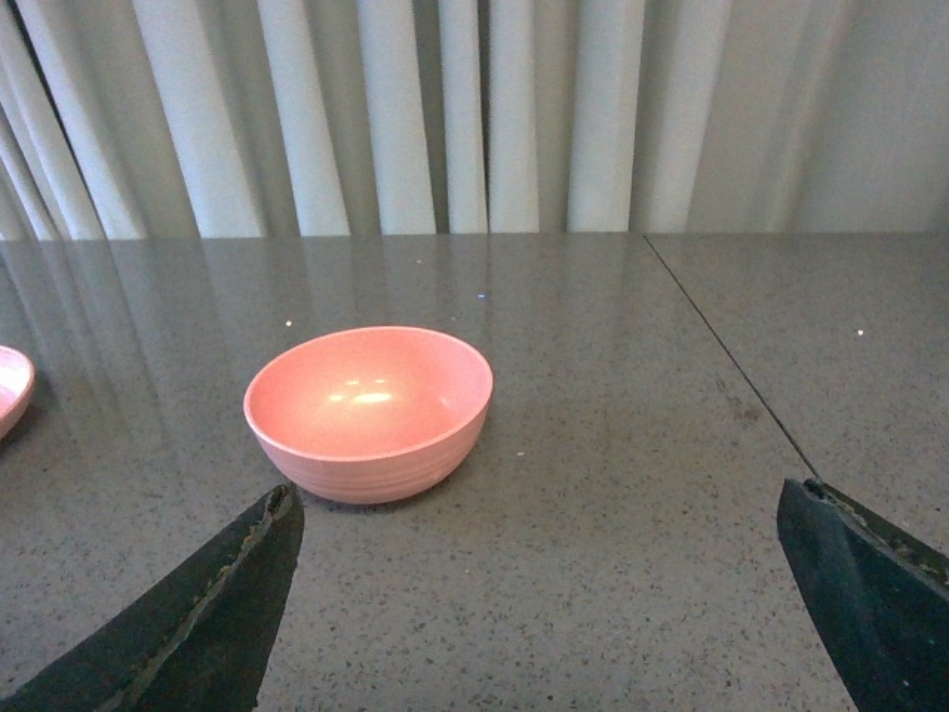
> how much further does the gripper need to advance to be level with the bowl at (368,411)
[m]
0.250 meters
> Is the bowl located at the right of the gripper, in this picture? Return a boolean.
false
